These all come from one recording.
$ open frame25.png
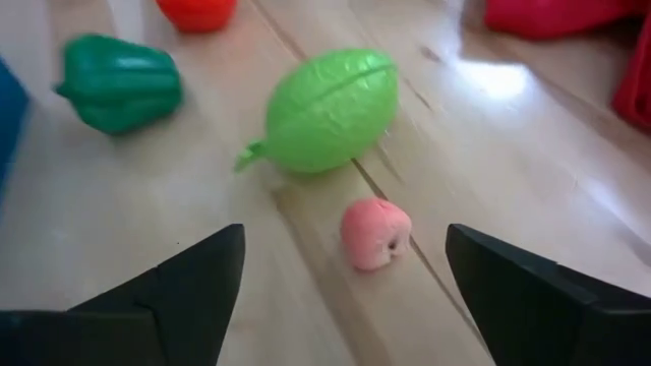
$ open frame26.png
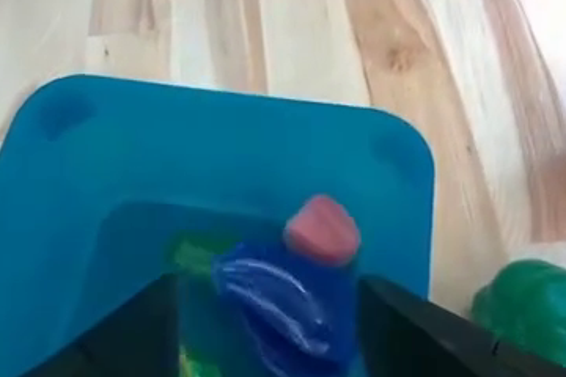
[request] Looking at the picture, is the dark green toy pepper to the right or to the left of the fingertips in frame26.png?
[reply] Right.
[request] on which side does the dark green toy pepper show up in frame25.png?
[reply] Left.
